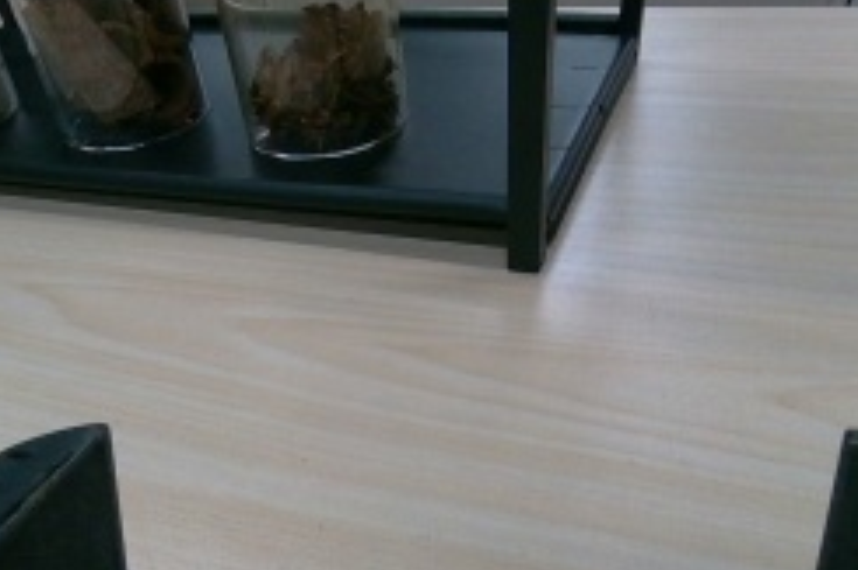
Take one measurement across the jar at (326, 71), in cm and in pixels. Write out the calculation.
Real size ≈ 6.3 cm
Opposite edges: (232, 71), (404, 71)
Size in the image = 404 - 232 = 172 px
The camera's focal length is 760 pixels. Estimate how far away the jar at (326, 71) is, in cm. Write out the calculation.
Depth = focal length * real size / size in the image = 760 * 6.3 / 172 = 27.8 cm
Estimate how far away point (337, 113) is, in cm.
27.6
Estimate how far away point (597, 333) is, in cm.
20.8
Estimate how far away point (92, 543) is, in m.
0.076
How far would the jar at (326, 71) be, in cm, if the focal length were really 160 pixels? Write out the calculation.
Depth = focal length * real size / size in the image = 160 * 6.3 / 172 = 5.9 cm
